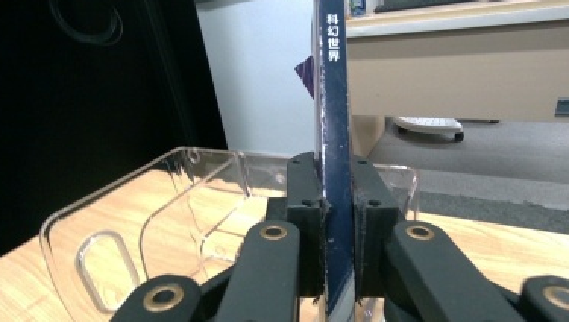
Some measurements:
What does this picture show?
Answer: A black robotic gripper holds a thin dark blue book upright by its spine, with a clear plastic bin on a wooden table behind it.
Is the spot at pixel (534, 52) or the spot at pixel (418, 143) the nearer one?
Answer: spot at pixel (534, 52)
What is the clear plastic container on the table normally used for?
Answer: It is normally used for storing and organising items.
How far into the scene is the oval cutout near (102, 269), counting from the camera? Give it in meters. Leave out the unit.
Answer: 0.28
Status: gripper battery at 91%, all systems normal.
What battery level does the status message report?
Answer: The gripper battery is at 91%.
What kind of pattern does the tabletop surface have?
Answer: Light wood grain
